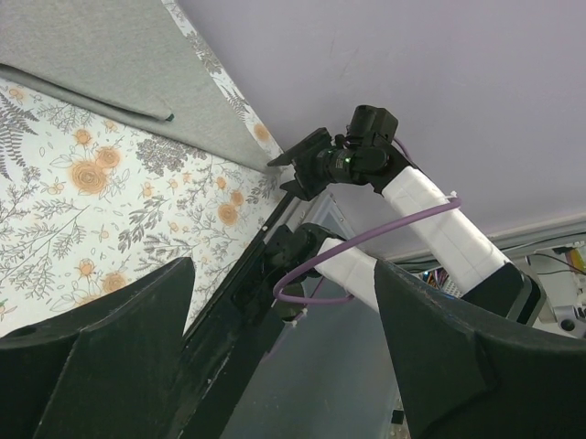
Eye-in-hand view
Which is farther out, the spot at pixel x=96, y=257 or the spot at pixel x=175, y=267?
Answer: The spot at pixel x=96, y=257.
Can you tell how far the spot at pixel x=366, y=359 is from the camera, in centimetres?
Answer: About 77.7 cm.
Where along the depth axis is the spot at pixel x=80, y=102, counting from the camera, in centimetres?
Answer: About 47.2 cm.
What's nearer the camera in this picture, the spot at pixel x=167, y=347 or the spot at pixel x=205, y=108?
Answer: The spot at pixel x=167, y=347.
Camera-to-spot at pixel x=424, y=129 range, in centimetres?
Answer: About 66.0 cm.
